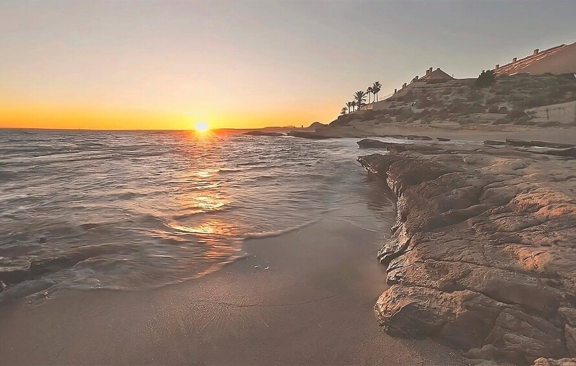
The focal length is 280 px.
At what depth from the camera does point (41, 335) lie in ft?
9.30

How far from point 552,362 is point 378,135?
4319 cm

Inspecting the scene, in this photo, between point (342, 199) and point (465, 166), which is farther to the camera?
point (342, 199)

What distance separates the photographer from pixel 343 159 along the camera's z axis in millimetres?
17953

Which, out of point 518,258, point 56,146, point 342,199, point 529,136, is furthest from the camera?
point 56,146

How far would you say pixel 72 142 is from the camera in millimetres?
41406

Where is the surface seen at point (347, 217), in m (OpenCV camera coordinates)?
(1.43, 0.83, 6.76)

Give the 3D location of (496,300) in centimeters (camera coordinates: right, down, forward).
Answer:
(184, 104, 246)

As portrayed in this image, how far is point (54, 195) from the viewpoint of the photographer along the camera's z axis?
8625 mm

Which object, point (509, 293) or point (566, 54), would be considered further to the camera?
point (566, 54)

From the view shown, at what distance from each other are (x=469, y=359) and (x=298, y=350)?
145 centimetres

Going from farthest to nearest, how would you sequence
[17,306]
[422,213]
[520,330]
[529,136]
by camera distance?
[529,136] → [422,213] → [17,306] → [520,330]

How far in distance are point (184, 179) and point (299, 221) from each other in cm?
766

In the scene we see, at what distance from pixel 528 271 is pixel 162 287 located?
4.10 m

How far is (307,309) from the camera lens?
3246 millimetres

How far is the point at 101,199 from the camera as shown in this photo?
8156 millimetres

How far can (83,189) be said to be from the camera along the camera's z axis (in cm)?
953

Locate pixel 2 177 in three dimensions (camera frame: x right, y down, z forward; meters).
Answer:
(-12.66, -0.26, 12.41)

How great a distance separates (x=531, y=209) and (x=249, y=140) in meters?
55.8

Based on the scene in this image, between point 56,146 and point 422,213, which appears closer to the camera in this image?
point 422,213

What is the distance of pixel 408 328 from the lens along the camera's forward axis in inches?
106

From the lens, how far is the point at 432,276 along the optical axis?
312cm

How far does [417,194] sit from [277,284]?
3.58 m
